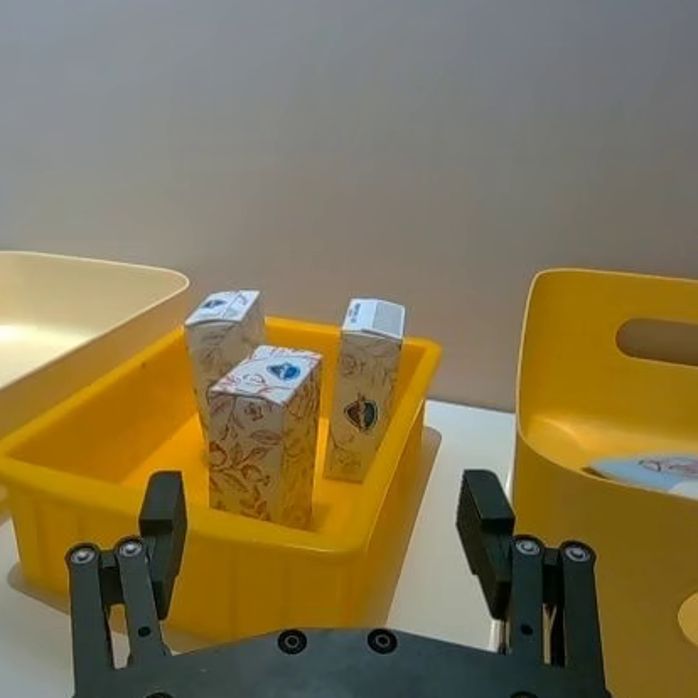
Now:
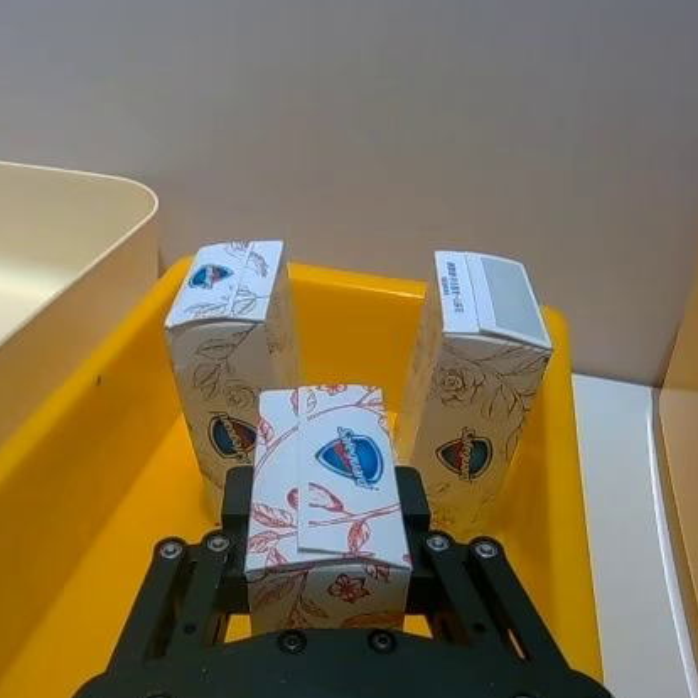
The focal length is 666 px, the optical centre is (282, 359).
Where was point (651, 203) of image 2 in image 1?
[509, 283]
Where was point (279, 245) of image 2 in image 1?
[256, 293]
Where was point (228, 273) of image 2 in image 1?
[224, 302]
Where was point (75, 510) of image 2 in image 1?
[122, 443]
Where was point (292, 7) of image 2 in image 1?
[278, 162]
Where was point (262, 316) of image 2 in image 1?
[239, 319]
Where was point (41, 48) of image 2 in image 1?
[120, 185]
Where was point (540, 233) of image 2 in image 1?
[441, 305]
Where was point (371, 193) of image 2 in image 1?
[330, 278]
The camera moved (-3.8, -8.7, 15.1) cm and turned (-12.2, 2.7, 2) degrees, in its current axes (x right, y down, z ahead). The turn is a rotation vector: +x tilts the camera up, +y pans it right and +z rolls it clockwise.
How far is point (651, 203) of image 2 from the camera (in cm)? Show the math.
In image 1: (509, 283)
Lens distortion: small
Without the rotation = (509, 283) rotated by (12.2, -2.7, -2) degrees = (479, 128)
Parallax in x = 479 - 651 = -172 px
Pixels from centre = 479 - 282 = 197 px
Depth = (focal length * move right - pixels from centre * move ahead) / parallax = (666 * (-3.8) - 197 * 15.1) / (-172) = (-2530.8 - 2974.7) / (-172) = -5505.5 / (-172) = 32.0 cm
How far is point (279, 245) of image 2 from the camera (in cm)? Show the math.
In image 1: (256, 293)
Lens distortion: small
Without the rotation = (256, 293) rotated by (12.2, -2.7, -2) degrees = (218, 146)
Parallax in y = 146 - 245 = -99 px
Pixels from centre = 146 - 359 = -213 px
Depth = (focal length * move down - pixels from centre * move ahead) / parallax = (666 * (-8.7) - (-213) * 15.1) / (-99) = (-5794.2 - (-3216.3)) / (-99) = -2577.9 / (-99) = 26.0 cm
